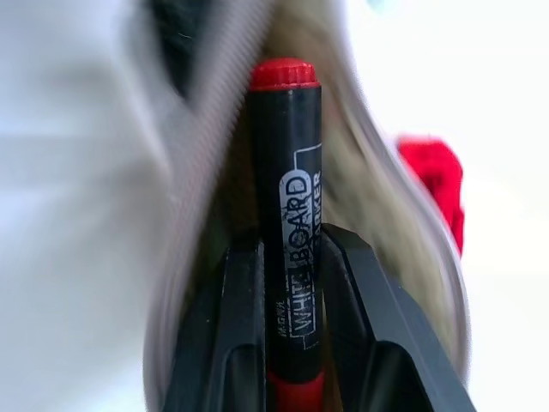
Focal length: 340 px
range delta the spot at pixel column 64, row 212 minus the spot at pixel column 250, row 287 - 116 millimeters
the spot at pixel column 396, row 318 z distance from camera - 62 millimeters
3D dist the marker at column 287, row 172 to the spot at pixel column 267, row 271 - 29 millimeters
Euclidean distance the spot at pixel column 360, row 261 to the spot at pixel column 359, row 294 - 11 millimeters
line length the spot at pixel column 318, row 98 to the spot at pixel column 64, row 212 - 164 millimeters
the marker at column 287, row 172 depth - 84 millimeters
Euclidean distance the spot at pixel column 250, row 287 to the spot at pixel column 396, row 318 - 28 millimeters
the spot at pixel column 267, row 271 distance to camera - 94 millimeters
